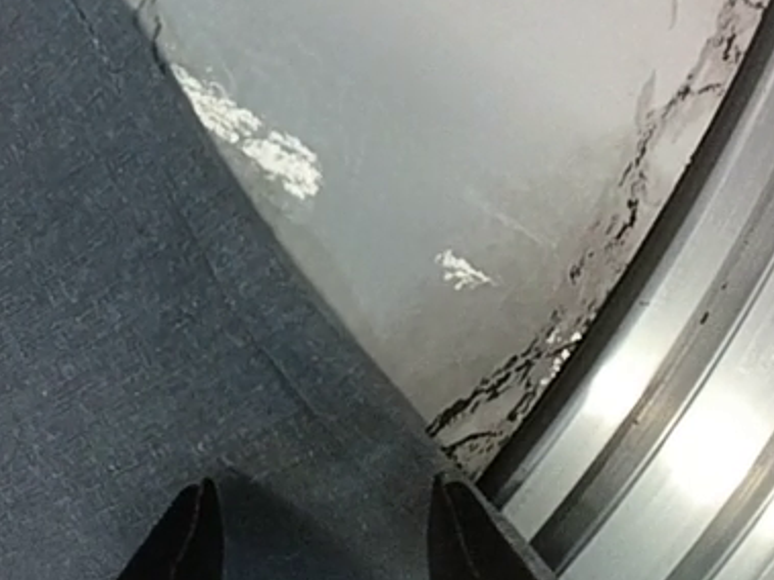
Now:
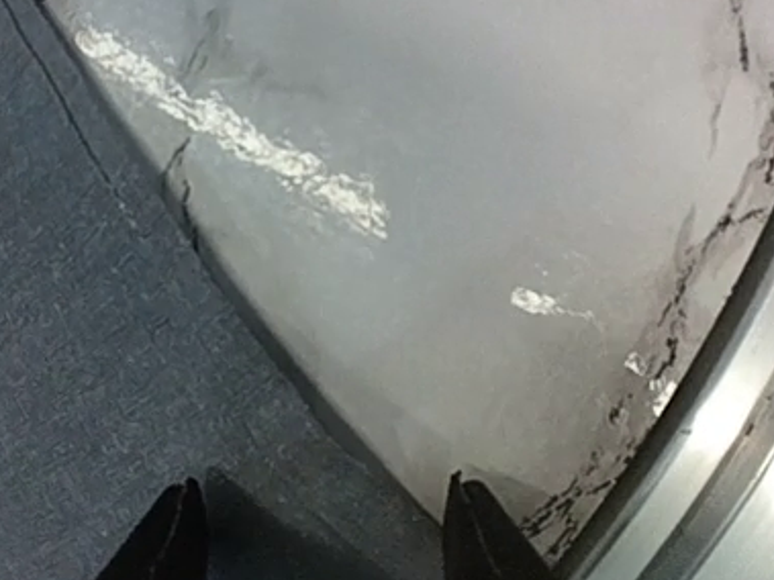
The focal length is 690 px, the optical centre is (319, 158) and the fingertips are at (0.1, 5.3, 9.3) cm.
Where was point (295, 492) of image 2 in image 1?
[253, 335]
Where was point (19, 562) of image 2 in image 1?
out of view
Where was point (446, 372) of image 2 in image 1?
[408, 218]
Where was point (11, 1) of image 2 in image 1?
out of view
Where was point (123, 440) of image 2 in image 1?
[72, 288]
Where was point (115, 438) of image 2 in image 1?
[64, 286]
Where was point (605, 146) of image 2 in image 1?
[570, 7]
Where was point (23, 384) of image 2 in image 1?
out of view
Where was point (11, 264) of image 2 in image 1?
out of view
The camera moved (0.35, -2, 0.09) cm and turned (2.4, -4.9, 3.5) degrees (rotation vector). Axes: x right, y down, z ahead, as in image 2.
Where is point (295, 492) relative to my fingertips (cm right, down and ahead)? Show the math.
Same point in image 1: (253, 335)
Lens distortion: too large to triangulate
Depth by eye ≈ 9.9 cm
Right of the camera ≈ -0.4 cm
Down from the camera ≈ 5.2 cm
Offset = (right, down, depth) - fingertips = (-0.4, 5.2, 9.9) - (0.1, 5.3, 9.3) = (-0.5, -0.1, 0.6) cm
Between the fingers? maybe
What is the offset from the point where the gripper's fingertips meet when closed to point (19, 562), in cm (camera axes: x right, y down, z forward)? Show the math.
Same point in image 1: out of view, so can't triangulate
Depth by eye ≈ 10.5 cm
Right of the camera ≈ -5.6 cm
Down from the camera ≈ 7.5 cm
Offset = (right, down, depth) - fingertips = (-5.6, 7.5, 10.5) - (0.1, 5.3, 9.3) = (-5.7, 2.2, 1.2) cm
Between the fingers? no
